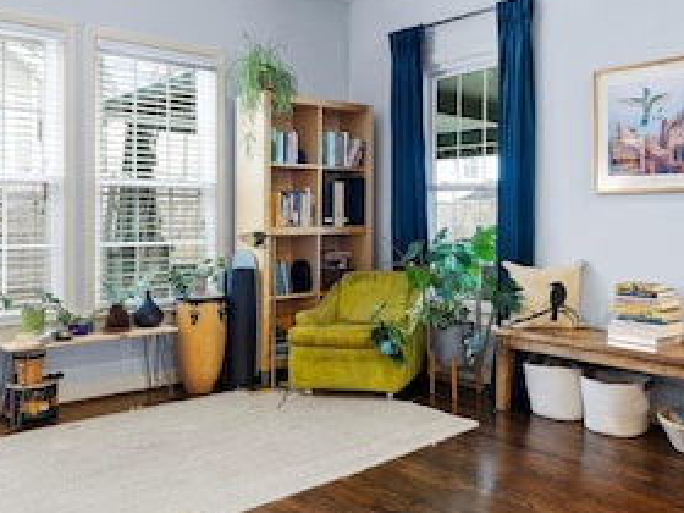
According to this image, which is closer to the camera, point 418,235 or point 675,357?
point 675,357

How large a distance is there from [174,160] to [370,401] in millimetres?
2067

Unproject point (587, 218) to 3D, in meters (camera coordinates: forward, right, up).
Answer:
(4.08, 1.45, 0.23)

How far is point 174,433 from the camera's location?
3.85 metres

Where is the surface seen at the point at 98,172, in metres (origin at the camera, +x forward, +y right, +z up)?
(4.58, -1.48, 0.54)

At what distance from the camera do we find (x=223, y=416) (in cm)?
416

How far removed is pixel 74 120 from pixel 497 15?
270cm

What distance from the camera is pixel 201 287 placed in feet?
16.1

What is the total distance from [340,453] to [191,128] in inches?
101

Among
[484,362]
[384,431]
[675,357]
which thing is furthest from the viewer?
[484,362]

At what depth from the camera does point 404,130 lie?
199 inches

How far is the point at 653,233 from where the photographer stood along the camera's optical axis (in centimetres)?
374

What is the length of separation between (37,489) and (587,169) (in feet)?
10.4

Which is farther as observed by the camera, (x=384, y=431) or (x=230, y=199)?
(x=230, y=199)

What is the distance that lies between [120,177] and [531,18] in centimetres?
277

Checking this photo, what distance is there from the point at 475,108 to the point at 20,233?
294 cm

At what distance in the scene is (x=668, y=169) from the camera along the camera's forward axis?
3.62 meters

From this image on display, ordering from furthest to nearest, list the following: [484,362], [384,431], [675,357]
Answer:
[484,362]
[384,431]
[675,357]

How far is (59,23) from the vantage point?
433 cm

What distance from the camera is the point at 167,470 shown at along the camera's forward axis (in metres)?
3.32

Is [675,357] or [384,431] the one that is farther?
[384,431]

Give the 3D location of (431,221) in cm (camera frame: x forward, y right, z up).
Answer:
(507, 65, 26)

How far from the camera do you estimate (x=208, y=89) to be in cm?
500
